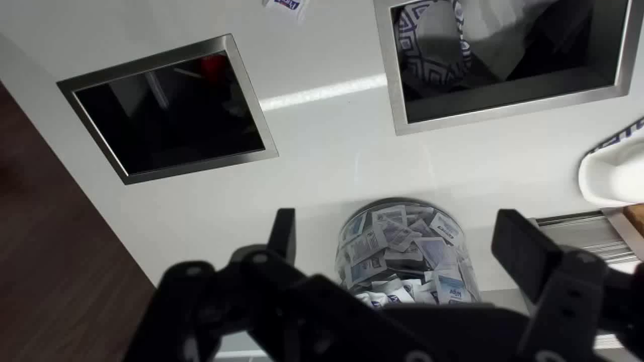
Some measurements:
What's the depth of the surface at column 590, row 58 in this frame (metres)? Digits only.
0.495
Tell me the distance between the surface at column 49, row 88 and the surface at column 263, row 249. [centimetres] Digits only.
59.9
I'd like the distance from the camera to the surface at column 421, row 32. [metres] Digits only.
0.647
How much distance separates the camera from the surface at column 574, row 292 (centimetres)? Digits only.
9.2
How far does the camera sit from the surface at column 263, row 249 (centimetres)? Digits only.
11.8
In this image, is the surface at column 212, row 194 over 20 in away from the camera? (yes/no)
Yes.
